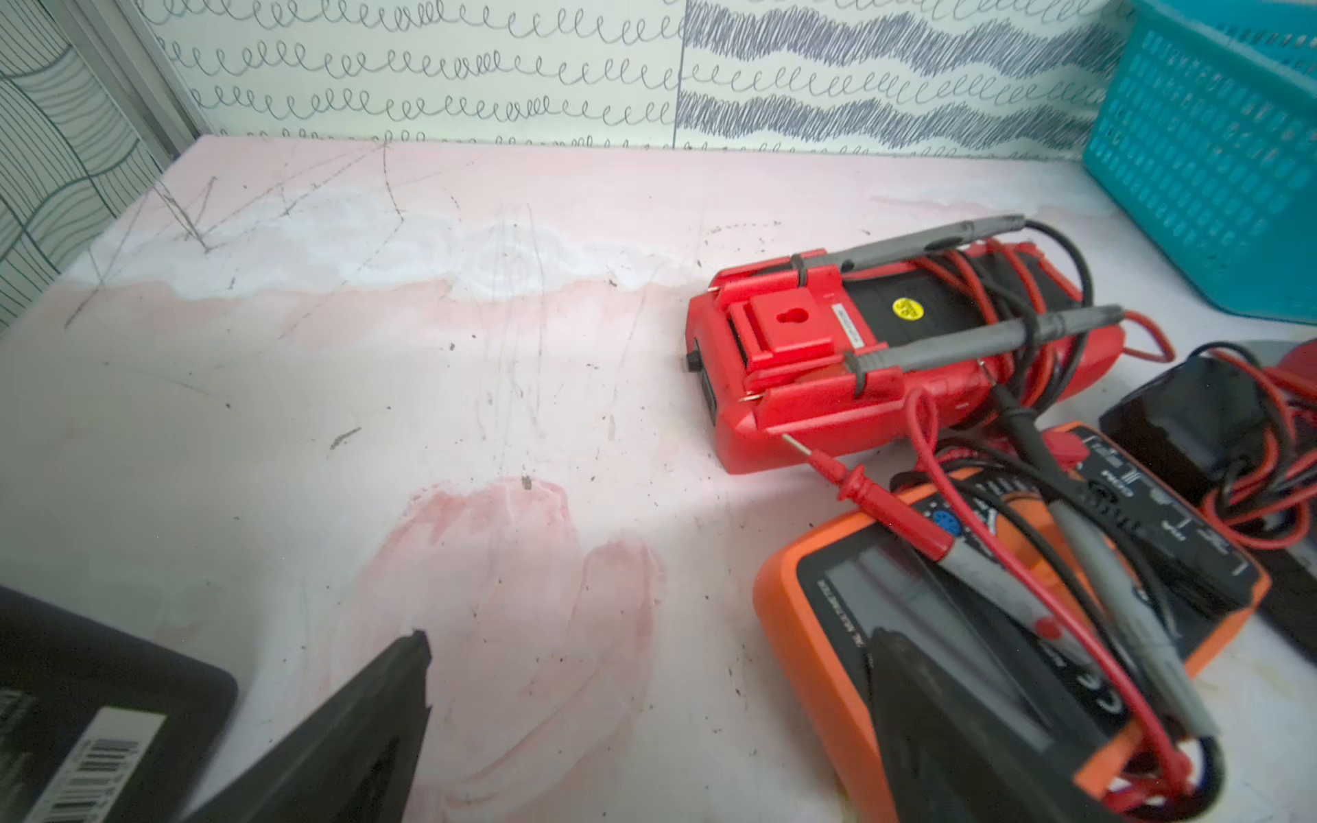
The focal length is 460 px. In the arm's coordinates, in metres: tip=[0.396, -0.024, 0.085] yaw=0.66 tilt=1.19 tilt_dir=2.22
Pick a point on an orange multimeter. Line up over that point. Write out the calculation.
Orange multimeter: pixel (848, 584)
Spot straight below the gripper: (643, 724)
Error right in the picture ≈ 0.058 m
Error up in the picture ≈ 0.026 m
Picture right, in the arm's axes = (cos(yaw), sin(yaw)) = (cos(0.66), sin(0.66)) = (0.790, 0.613)
Picture up, in the arm's axes = (-sin(yaw), cos(yaw)) = (-0.613, 0.790)
Move = error right · picture right + error up · picture up = 0.058 · (0.790, 0.613) + 0.026 · (-0.613, 0.790) = (0.030, 0.056) m
Target = tip + move = (0.396, -0.024) + (0.030, 0.056) = (0.426, 0.032) m
Length of the move = √(0.030² + 0.056²) = 0.064 m
Lined up to begin with (within 0.02 m)? 0.064 ≥ 0.02, so no
